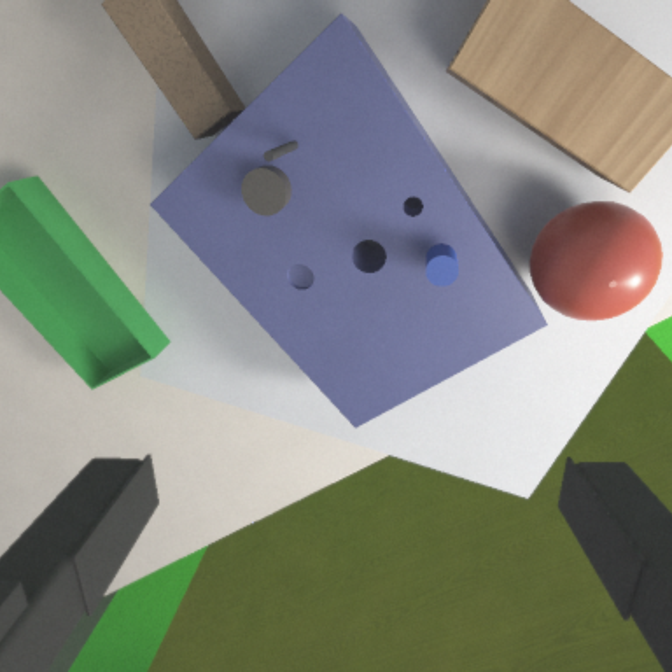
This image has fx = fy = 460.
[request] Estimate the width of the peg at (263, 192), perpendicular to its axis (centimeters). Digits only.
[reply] 2.4
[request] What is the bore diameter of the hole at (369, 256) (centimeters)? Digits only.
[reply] 2.0
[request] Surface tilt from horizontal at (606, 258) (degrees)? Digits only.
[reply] 24
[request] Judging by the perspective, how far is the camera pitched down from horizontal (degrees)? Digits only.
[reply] 60
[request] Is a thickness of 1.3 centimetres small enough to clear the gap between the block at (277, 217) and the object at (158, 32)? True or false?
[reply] False.
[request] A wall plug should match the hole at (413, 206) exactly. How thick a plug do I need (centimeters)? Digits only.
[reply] 1.1
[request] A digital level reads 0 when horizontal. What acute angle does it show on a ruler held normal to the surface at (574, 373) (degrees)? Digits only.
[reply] 90
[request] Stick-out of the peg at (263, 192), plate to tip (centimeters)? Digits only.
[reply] 1.1
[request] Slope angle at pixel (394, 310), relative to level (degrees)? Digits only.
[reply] 0
